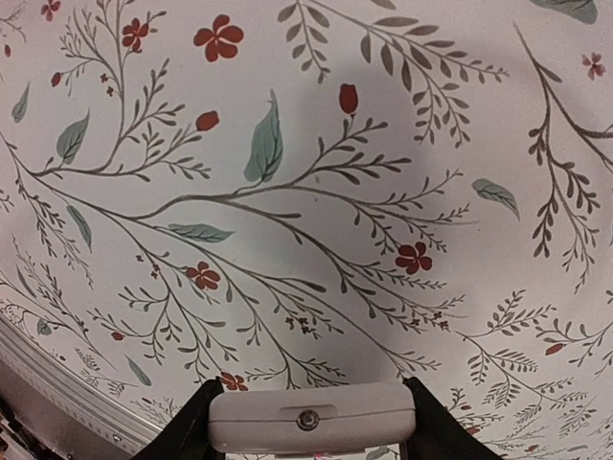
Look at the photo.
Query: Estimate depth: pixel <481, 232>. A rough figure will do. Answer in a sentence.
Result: Pixel <481, 232> has a depth from the camera of 110 millimetres.
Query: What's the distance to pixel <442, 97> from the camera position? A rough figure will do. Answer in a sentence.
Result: From the look of it, pixel <442, 97> is 92 millimetres from the camera.
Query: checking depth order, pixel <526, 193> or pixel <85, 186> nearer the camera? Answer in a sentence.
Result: Of the two, pixel <526, 193> and pixel <85, 186>, the one nearest the camera is pixel <526, 193>.
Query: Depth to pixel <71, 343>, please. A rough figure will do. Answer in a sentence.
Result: The distance from the camera to pixel <71, 343> is 192 millimetres.
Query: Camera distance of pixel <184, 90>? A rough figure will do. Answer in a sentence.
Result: From where the picture was taken, pixel <184, 90> is about 103 millimetres away.
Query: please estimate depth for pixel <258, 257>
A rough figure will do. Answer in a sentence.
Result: From the viewpoint of this photo, pixel <258, 257> is 128 millimetres away.
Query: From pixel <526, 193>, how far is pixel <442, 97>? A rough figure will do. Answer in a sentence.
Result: The 3D distance between pixel <526, 193> and pixel <442, 97> comes to 47 millimetres.
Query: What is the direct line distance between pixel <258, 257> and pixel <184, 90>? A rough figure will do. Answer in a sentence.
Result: The straight-line distance between pixel <258, 257> and pixel <184, 90> is 69 millimetres.
